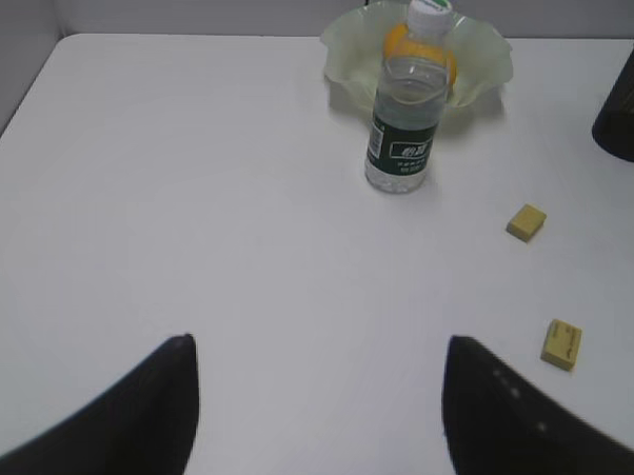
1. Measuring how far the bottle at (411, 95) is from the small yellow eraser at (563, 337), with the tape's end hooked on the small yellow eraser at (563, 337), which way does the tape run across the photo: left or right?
left
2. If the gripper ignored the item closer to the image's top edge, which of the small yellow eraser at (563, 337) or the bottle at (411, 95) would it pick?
the small yellow eraser
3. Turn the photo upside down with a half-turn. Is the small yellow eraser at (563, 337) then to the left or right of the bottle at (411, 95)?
left
